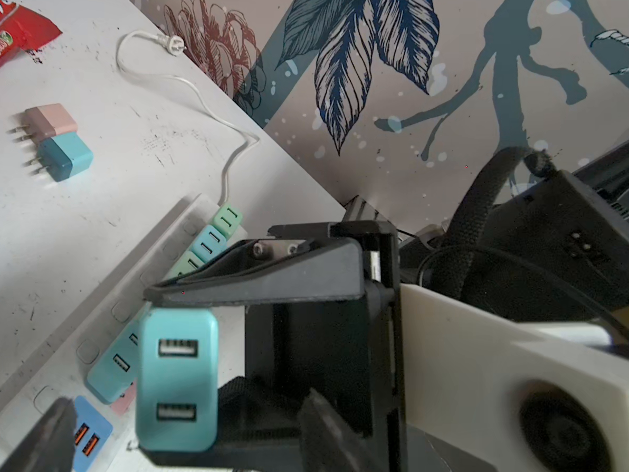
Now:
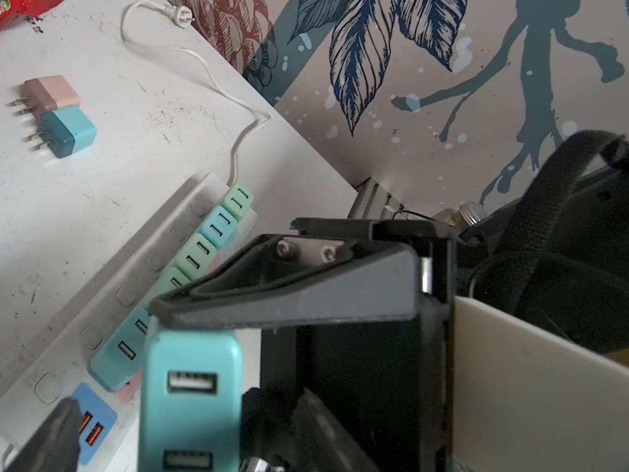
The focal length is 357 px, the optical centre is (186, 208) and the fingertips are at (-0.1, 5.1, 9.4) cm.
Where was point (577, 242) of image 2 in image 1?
[508, 239]
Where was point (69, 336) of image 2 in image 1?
[66, 351]
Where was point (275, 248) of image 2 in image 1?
[251, 249]
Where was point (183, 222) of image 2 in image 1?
[175, 241]
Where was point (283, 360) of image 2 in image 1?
[262, 349]
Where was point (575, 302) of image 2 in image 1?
[507, 288]
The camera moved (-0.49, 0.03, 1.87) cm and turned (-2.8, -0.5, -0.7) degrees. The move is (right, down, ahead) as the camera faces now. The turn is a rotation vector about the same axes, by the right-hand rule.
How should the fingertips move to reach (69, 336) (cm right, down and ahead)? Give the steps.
Match in image 1: (66, 351)
Lens distortion: small
Corrected for the turn = (66, 351) rotated by (2.8, 0.5, 0.7) degrees = (70, 329)
Shift in y = 329 - 336 = -7 px, too small to triangulate
Estimated depth ≈ 25.8 cm
Right of the camera ≈ -8.5 cm
Down from the camera ≈ 8.6 cm
From the fingertips = (right, down, depth) - fingertips = (-8.5, 8.6, 25.8) - (-0.1, 5.1, 9.4) = (-8.4, 3.5, 16.4) cm
Would the fingertips close on that exact spot? no
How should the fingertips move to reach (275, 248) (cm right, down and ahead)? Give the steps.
Match in image 1: (251, 249)
Lens distortion: small
Corrected for the turn = (251, 249) rotated by (2.8, 0.5, 0.7) degrees = (254, 232)
Shift in x = 254 - 275 = -21 px
Pixels from centre = 254 - 186 = 68 px
Depth = (focal length * move right - pixels from centre * move ahead) / shift = (357 * (-0.49) - 68 * 1.87) / (-21) = (-174.93 - 127.16) / (-21) = -302.09 / (-21) = 14.4 cm
Right of the camera = (x - centre x) * depth / focal length = (275 - 186) * 14.4 / 357 = 3.6 cm
Down from the camera = (y - centre y) * depth / focal length = (248 - 208) * 14.4 / 357 = 1.6 cm
From the fingertips = (right, down, depth) - fingertips = (3.6, 1.6, 14.4) - (-0.1, 5.1, 9.4) = (3.7, -3.5, 5.0) cm
Would the fingertips close on that exact spot? no
